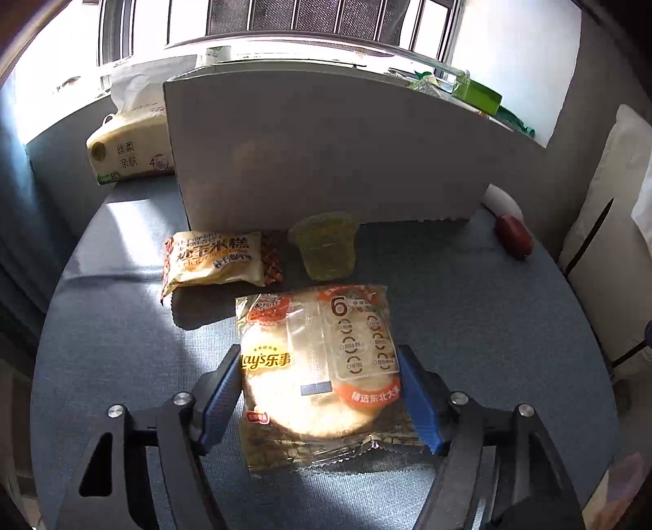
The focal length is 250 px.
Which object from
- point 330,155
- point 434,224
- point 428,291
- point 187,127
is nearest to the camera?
point 187,127

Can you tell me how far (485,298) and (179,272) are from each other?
224 mm

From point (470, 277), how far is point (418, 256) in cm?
5.2

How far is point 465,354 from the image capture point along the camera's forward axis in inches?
5.57

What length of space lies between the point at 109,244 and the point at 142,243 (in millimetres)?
40

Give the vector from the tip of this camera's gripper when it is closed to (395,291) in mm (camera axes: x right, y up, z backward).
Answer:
(51, 29, -36)

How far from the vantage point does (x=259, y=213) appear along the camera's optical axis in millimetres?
170

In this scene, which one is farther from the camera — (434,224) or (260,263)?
(434,224)

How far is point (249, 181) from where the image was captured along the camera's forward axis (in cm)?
14.7

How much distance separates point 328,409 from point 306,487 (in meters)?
0.046

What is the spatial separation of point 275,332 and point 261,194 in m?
0.095

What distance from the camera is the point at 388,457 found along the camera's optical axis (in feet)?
0.330

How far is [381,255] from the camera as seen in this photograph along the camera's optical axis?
0.186 meters

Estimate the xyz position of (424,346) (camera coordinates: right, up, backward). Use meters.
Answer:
(0.064, -0.040, -0.143)

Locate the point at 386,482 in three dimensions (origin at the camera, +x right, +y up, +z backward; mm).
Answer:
(32, -99, -92)

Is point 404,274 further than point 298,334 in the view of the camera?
Yes

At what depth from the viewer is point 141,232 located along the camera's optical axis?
0.561 ft

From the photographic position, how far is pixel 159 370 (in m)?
0.111

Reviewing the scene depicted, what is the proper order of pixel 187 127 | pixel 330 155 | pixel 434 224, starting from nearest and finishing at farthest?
pixel 187 127 < pixel 330 155 < pixel 434 224

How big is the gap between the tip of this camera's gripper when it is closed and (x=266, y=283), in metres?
0.048

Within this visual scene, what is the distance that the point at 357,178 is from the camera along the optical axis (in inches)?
6.59

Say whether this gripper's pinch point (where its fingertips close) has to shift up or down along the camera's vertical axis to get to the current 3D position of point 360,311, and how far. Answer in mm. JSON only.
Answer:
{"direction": "up", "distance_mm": 21}

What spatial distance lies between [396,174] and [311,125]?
0.078m

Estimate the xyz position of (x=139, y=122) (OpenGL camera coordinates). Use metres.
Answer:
(-0.195, 0.171, -0.174)

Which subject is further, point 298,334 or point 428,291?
point 428,291

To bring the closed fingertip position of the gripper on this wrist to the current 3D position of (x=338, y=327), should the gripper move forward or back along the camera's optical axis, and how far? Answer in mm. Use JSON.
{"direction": "back", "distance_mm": 22}

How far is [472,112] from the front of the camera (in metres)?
0.133
